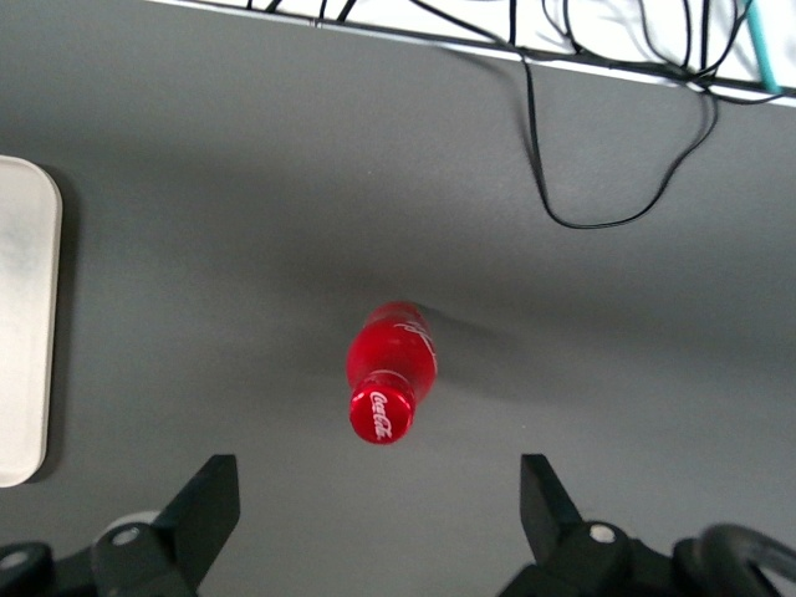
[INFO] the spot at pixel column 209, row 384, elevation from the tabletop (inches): 0.0
